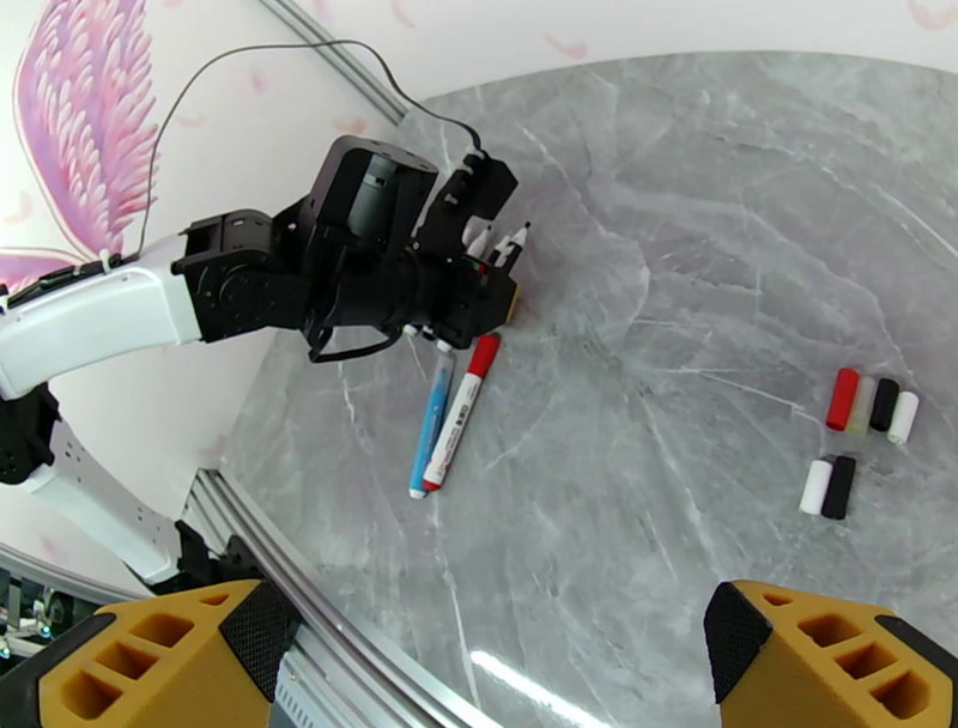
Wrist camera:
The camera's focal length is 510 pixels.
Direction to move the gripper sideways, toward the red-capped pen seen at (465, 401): left.
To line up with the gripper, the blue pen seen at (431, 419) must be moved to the right in this image.
